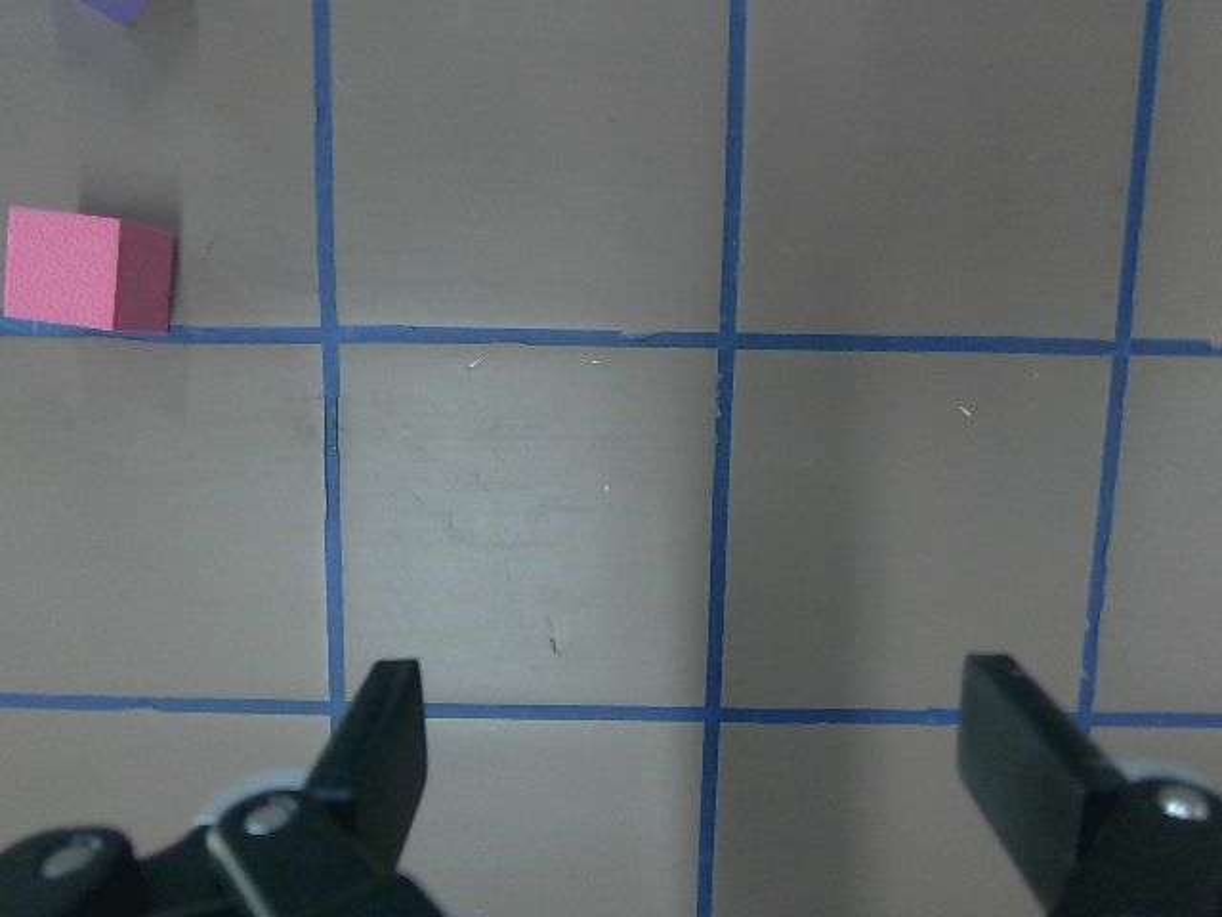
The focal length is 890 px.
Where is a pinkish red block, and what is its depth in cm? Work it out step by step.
Pixel: (88, 268)
Opposite edges: (82, 326), (95, 216)
Size in pixels = √((95 − 82)² + (326 − 216)²) = 111 px
True size ≈ 5.9 cm
Distance from the camera = focal length × true size ÷ size in pixels = 890 × 5.9 ÷ 111 = 47.3 cm
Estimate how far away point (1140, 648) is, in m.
0.569
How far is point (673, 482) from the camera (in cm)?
55.2
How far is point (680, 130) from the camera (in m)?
0.522
